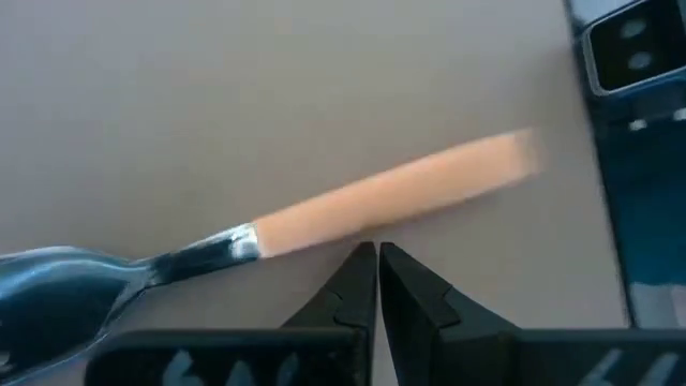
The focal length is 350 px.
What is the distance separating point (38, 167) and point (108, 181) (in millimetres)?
16

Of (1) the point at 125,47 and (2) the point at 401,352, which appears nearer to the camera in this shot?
(2) the point at 401,352

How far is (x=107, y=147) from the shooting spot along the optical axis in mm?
103

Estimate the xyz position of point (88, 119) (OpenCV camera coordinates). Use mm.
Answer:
(-77, -23, 102)

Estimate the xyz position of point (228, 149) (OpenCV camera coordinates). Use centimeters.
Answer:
(-4.1, -1.6, 12.1)

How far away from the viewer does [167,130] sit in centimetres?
11.3

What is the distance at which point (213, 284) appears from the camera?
106mm

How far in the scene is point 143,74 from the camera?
0.113 m

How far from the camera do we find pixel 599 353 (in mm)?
35

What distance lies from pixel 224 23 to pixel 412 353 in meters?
0.129

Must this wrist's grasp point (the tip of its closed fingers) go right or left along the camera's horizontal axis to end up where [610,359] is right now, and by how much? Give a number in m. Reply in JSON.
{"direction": "right", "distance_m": 0.017}

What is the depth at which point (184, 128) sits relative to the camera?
0.116 meters

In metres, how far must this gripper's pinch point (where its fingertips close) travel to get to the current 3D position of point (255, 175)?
0.051

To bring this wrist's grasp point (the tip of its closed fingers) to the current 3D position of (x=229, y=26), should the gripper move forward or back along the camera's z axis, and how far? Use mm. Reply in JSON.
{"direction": "forward", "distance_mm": 21}

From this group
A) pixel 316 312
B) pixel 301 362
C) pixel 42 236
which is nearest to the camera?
pixel 301 362

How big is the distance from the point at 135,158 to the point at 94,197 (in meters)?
0.016

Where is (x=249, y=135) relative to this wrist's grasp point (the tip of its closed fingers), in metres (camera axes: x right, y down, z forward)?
(-0.045, -0.041, 0.016)

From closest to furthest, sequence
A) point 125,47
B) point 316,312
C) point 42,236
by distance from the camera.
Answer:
point 316,312
point 42,236
point 125,47

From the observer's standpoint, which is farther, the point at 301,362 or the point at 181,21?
the point at 181,21

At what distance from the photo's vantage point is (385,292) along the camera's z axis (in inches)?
3.57

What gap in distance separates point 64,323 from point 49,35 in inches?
3.25

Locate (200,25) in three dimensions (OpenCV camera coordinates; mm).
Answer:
(-53, -63, 126)

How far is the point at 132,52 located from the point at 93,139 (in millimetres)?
33

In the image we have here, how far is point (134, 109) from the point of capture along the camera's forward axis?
0.358 ft

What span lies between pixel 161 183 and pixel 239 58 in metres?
0.055

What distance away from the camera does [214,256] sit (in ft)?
0.333

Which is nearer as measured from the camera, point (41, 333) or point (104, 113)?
point (41, 333)
